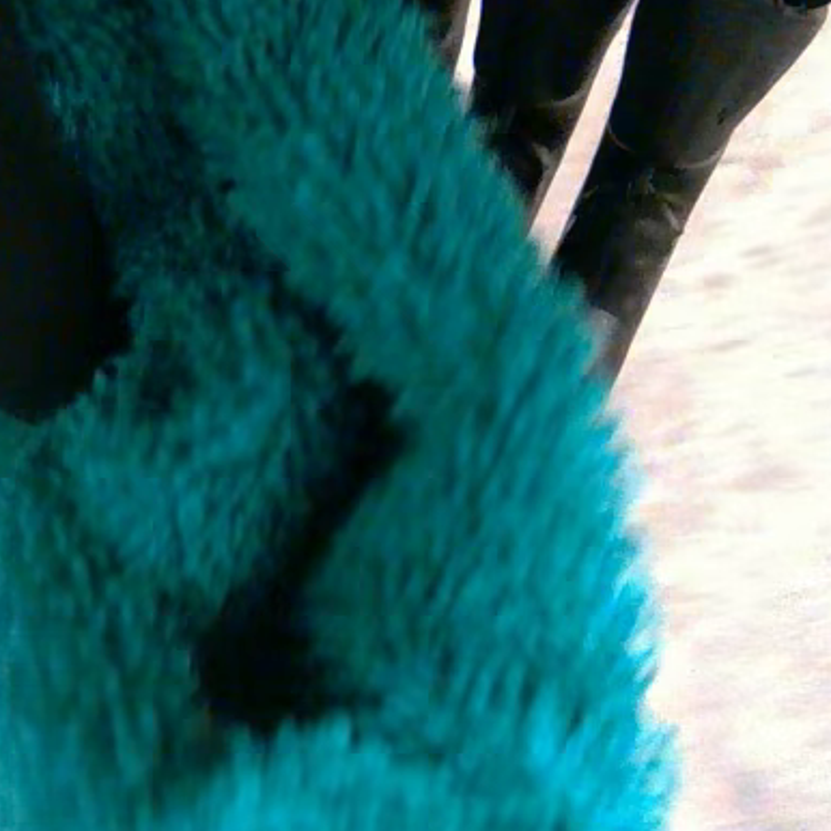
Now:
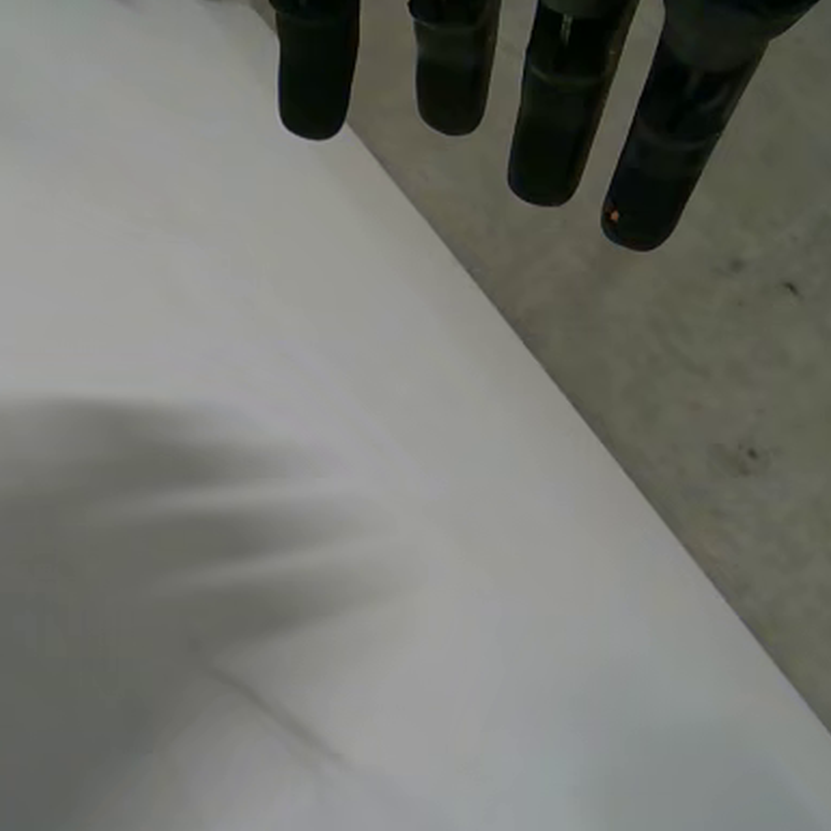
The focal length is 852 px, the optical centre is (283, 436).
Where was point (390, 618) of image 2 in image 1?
out of view
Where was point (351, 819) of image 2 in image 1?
out of view
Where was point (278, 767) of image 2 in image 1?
out of view
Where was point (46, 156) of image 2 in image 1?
out of view
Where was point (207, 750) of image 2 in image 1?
out of view
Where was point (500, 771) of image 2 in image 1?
out of view
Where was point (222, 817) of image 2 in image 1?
out of view
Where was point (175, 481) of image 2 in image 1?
out of view
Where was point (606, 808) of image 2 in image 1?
out of view
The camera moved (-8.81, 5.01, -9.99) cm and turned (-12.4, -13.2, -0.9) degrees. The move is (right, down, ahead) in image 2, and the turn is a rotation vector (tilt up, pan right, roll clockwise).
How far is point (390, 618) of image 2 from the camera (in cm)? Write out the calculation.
Same point in image 1: out of view, so can't triangulate
Depth ≈ 26.7 cm
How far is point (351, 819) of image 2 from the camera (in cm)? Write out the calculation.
Same point in image 1: out of view, so can't triangulate
Depth ≈ 20.0 cm
